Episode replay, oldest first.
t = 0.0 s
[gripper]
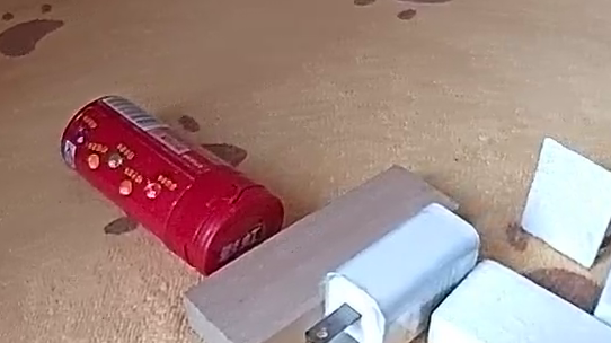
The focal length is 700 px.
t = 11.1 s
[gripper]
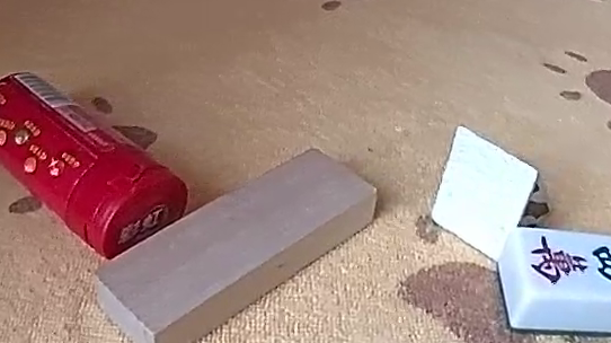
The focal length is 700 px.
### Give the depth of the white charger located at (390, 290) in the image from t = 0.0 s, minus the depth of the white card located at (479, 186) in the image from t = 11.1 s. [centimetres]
-3.5 cm

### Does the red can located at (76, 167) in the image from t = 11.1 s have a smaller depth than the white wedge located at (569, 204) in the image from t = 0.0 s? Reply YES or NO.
YES

